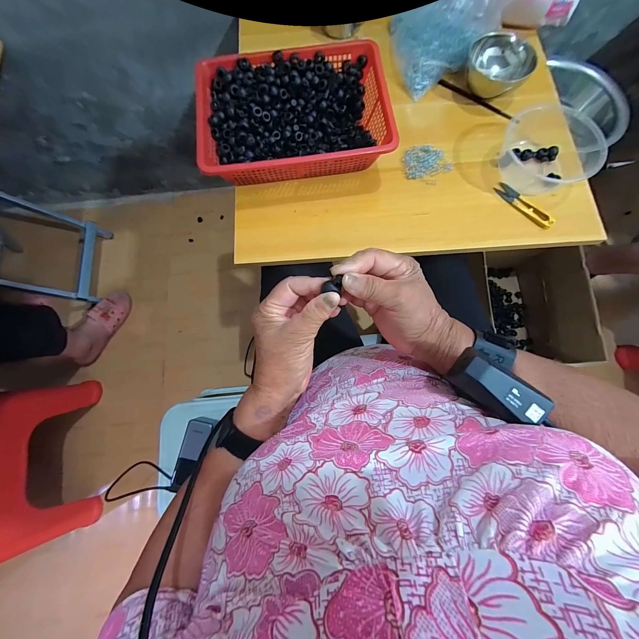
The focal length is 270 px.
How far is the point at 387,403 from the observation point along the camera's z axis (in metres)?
0.235

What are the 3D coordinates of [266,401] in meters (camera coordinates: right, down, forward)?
(-0.050, 0.077, 0.250)

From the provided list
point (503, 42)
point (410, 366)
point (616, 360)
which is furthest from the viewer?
point (616, 360)

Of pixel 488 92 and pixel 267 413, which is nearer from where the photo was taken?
pixel 267 413

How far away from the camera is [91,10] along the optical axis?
1.772 ft

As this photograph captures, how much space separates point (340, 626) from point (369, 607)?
1.5 cm

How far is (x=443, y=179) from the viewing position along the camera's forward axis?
1.504ft

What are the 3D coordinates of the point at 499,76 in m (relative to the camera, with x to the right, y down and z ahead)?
(0.315, -0.425, 0.470)

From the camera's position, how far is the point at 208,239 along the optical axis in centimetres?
101.2

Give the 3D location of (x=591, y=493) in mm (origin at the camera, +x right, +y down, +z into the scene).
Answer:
(148, 94, 146)

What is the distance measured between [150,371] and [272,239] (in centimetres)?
75.7

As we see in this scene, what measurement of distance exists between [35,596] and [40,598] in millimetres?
21

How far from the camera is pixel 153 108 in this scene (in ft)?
2.460

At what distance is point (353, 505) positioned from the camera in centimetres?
16.7

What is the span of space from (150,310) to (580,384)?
109.6 cm

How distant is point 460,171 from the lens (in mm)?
463

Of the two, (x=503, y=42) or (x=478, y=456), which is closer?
(x=478, y=456)

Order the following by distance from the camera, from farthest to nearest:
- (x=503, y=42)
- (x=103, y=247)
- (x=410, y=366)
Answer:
(x=103, y=247) > (x=503, y=42) > (x=410, y=366)

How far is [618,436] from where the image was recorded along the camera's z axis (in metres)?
0.200

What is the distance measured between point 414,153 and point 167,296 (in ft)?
2.938

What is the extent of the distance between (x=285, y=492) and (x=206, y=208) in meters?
1.087

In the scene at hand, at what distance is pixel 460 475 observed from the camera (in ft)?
0.556

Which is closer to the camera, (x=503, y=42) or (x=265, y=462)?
(x=265, y=462)
